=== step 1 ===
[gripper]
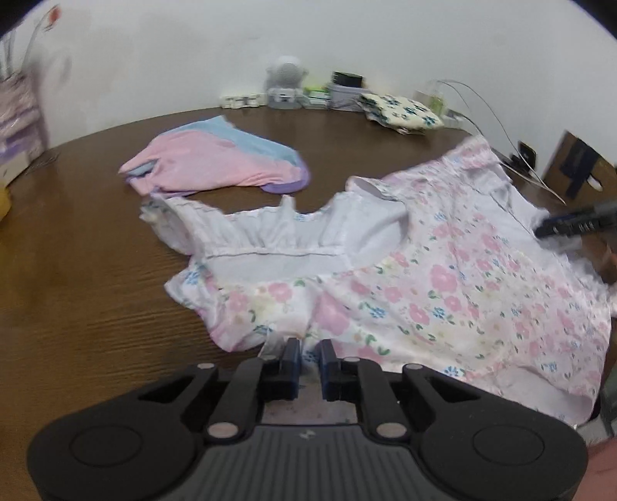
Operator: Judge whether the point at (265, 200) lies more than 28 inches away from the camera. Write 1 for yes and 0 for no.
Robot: 0
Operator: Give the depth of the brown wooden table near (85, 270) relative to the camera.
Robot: Approximately 7.8 inches.
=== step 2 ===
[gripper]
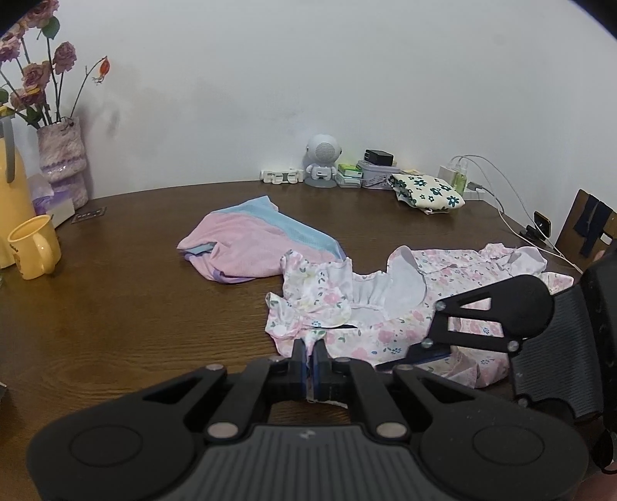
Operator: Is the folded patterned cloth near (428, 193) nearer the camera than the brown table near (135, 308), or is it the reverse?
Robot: The brown table.
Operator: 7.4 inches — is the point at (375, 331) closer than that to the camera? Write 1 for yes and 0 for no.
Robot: 0
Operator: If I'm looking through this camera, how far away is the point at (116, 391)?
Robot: Approximately 8.0 inches.
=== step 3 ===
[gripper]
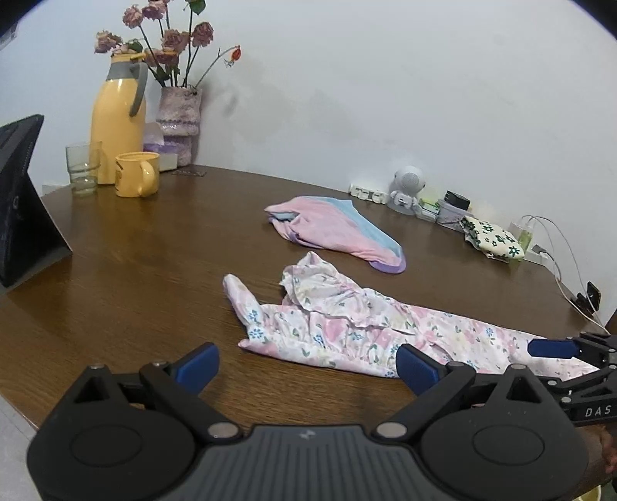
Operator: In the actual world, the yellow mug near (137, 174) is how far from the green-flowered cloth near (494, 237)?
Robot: Approximately 31.0 inches.
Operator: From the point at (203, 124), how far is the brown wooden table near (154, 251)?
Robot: Approximately 24.7 inches.
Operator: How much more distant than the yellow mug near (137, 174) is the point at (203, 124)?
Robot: Approximately 12.4 inches.
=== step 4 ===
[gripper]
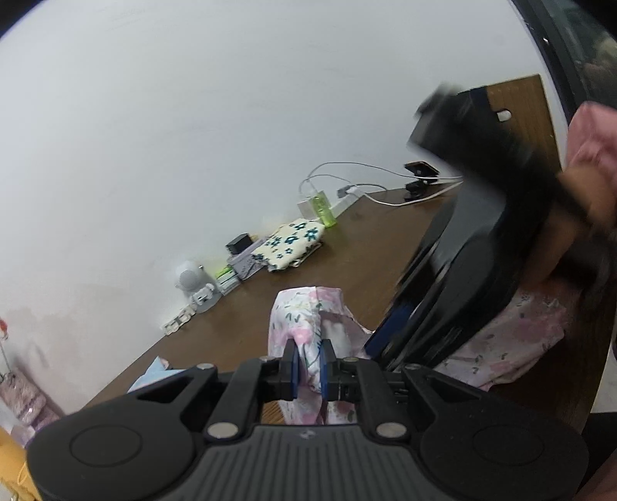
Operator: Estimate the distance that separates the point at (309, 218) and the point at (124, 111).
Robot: Approximately 24.8 inches.
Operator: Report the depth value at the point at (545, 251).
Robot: Approximately 4.3 inches.
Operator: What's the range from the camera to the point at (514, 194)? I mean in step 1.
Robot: Approximately 13.8 inches.
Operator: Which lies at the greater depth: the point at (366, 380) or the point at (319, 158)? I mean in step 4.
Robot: The point at (319, 158).
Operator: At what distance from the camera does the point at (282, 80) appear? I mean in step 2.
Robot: Approximately 22.9 inches.
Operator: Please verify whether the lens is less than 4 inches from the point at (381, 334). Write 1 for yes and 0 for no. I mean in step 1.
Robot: 0
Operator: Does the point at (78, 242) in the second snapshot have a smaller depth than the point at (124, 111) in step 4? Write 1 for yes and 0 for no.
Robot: 1
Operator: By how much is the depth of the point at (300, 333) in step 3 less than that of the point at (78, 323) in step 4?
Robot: 14.4 inches.
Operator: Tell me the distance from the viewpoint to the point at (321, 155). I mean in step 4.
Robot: Approximately 33.7 inches.
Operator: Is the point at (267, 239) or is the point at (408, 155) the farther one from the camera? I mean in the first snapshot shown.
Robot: The point at (408, 155).
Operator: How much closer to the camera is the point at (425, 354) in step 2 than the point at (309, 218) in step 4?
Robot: 23.1 inches.
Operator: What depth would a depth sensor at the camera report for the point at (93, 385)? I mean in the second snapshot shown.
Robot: Approximately 8.0 inches.
